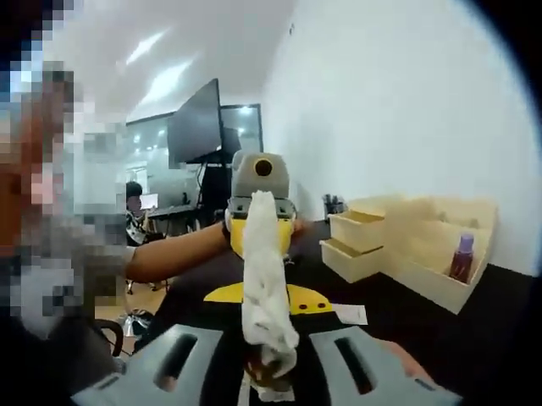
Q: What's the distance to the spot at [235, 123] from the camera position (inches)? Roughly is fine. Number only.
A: 104
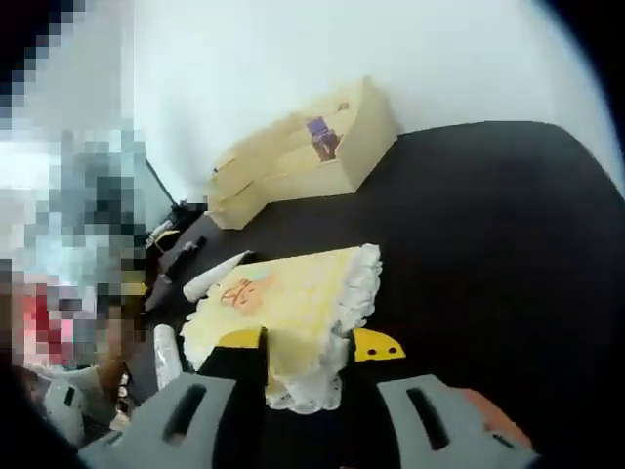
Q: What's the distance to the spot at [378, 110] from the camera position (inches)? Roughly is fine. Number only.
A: 12
